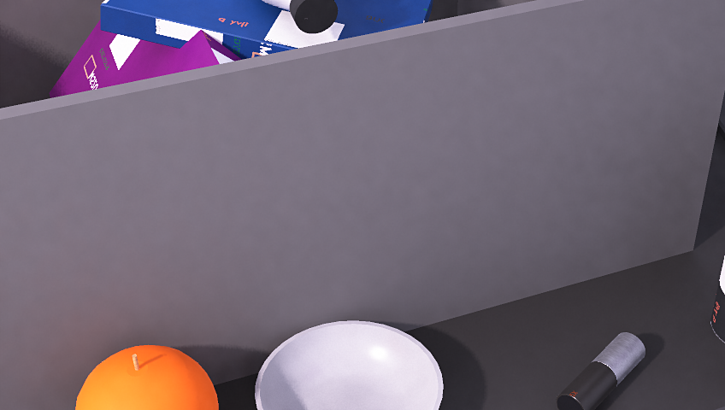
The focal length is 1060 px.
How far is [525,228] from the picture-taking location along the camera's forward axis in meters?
0.70

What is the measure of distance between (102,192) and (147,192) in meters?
0.02

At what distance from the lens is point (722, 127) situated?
0.88 metres

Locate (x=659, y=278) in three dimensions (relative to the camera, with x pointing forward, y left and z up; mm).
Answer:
(747, -209, -51)

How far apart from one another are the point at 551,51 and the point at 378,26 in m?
0.18

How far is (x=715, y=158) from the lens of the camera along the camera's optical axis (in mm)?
862

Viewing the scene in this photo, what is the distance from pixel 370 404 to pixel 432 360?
47 mm

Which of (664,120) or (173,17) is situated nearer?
(664,120)

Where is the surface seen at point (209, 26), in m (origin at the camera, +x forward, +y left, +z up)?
(0.730, 0.105, 0.123)

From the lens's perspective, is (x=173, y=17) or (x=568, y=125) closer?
(x=568, y=125)

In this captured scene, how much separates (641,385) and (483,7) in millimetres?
446

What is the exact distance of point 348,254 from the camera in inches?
25.83

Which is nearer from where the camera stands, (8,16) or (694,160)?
(694,160)

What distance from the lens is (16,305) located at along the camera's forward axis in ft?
1.94

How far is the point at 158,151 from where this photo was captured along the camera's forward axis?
567mm

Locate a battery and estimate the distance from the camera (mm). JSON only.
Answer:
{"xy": [603, 374], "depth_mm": 647}

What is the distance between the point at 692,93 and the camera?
2.236 ft

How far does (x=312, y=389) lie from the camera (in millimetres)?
666
